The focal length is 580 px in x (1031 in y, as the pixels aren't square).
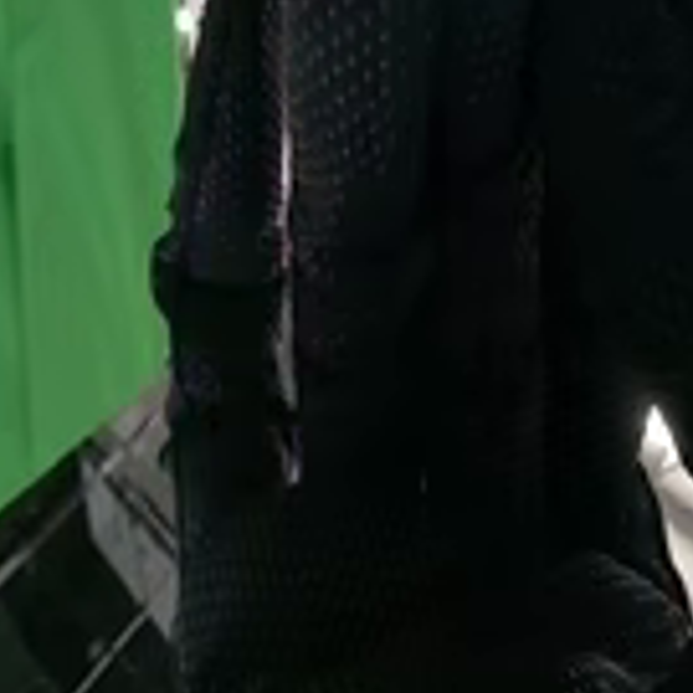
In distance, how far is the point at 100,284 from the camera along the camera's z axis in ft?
3.525

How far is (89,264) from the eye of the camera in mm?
1055

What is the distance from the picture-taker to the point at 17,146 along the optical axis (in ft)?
3.096

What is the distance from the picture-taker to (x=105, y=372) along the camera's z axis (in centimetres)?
111.5

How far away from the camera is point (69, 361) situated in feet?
3.487

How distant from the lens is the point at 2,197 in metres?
0.941

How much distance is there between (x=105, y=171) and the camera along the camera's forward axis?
105.0 centimetres
